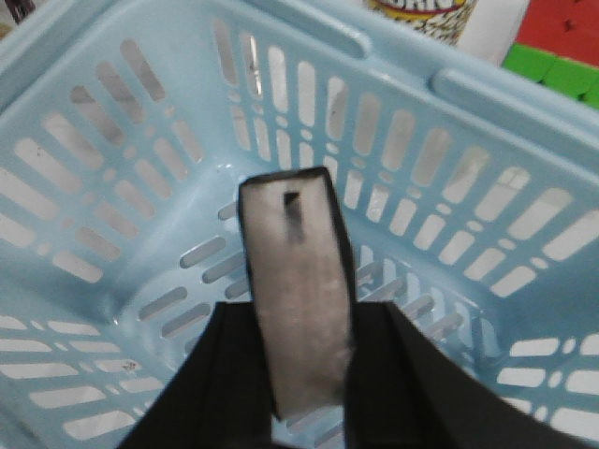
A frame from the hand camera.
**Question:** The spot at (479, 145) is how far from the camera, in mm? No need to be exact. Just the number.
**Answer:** 208

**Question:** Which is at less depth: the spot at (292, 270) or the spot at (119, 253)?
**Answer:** spot at (292, 270)

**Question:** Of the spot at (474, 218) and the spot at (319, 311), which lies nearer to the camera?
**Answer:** spot at (319, 311)

